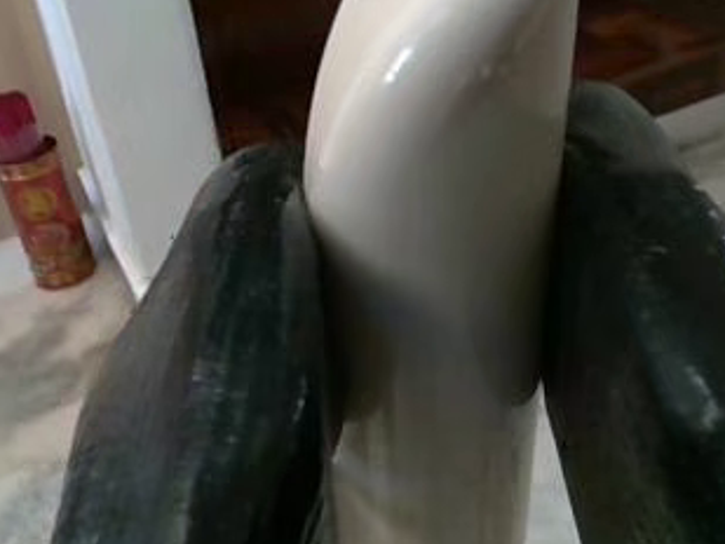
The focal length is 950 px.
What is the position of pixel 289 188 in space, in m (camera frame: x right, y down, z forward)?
(-0.006, -0.007, 0.078)

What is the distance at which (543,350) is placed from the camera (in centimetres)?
8.4

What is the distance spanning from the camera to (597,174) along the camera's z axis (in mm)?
76

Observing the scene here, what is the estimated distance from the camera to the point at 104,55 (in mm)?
1049

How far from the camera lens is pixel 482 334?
79mm

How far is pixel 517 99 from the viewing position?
6.6cm

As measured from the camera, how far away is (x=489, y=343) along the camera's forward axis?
3.16 inches

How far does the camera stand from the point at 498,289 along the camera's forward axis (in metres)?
0.076

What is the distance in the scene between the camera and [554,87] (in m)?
0.069

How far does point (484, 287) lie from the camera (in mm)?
75
